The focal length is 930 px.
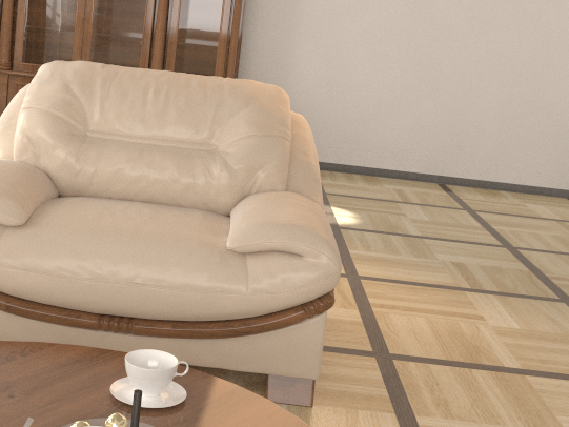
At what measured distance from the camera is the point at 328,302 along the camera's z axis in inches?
110

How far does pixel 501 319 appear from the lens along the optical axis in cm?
402

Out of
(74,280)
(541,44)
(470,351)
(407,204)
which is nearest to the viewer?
(74,280)

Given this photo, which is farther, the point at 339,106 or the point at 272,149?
the point at 339,106

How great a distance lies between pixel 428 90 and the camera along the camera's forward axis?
7199 mm

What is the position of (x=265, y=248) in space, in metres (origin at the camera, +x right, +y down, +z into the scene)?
(-0.06, 0.10, 2.76)

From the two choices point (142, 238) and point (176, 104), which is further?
point (176, 104)

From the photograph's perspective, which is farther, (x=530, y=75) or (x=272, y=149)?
(x=530, y=75)

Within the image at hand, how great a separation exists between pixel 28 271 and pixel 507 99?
5.25 metres

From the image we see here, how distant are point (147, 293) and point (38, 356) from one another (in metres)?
0.80

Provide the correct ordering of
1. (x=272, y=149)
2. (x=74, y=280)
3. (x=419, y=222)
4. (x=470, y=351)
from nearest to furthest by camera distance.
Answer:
(x=74, y=280), (x=272, y=149), (x=470, y=351), (x=419, y=222)

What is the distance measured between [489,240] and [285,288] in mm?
3015

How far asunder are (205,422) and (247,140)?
1.63 m

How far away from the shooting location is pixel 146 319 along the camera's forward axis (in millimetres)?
2804

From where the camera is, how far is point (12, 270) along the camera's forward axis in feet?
8.88

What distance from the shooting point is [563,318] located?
415cm

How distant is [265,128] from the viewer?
129 inches

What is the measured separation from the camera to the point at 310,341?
2.84m

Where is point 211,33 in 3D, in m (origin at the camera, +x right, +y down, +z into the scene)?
(-0.51, -1.27, 6.50)

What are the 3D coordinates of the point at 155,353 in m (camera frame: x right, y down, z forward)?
(-0.26, 0.28, 1.87)

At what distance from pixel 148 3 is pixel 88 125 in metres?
3.38

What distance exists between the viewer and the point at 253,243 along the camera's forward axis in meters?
2.76

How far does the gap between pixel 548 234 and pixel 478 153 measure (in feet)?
4.99
